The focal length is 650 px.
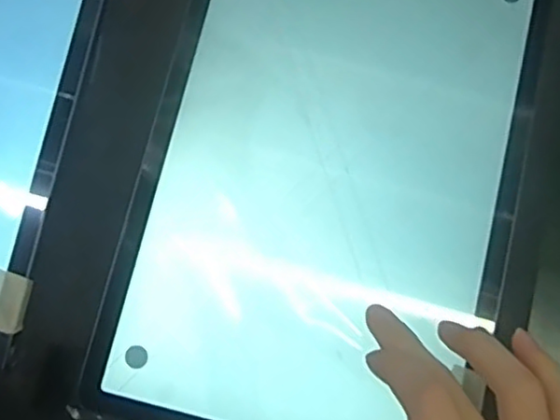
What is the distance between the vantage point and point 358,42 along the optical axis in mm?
308

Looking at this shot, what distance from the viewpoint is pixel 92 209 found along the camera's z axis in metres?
0.279

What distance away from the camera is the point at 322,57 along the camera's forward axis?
306 millimetres

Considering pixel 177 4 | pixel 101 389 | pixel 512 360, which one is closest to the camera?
pixel 512 360

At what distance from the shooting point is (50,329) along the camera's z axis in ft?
0.913

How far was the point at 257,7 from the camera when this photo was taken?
303 mm

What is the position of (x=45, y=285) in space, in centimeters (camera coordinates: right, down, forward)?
(-10.3, 3.3, 27.6)

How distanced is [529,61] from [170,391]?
22.2 cm

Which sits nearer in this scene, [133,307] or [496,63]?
[133,307]

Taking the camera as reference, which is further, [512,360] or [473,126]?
[473,126]

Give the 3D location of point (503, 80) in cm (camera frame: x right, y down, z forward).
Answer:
(10.3, -6.0, 30.4)

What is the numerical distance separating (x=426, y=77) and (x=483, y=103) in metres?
0.029

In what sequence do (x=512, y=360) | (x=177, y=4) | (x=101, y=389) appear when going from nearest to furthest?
(x=512, y=360), (x=101, y=389), (x=177, y=4)

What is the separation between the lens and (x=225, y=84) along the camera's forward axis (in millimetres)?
296

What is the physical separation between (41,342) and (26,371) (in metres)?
0.015

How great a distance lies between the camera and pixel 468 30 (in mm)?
309

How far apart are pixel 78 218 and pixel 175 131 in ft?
0.190

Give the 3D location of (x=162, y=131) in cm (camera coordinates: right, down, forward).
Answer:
(-5.3, -3.6, 28.7)

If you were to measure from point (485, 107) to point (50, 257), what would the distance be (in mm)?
207

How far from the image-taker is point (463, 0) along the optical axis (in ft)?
1.020

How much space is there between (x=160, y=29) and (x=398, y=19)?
0.113 metres

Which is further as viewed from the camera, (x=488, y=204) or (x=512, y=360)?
(x=488, y=204)

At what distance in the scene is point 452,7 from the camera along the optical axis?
311 mm
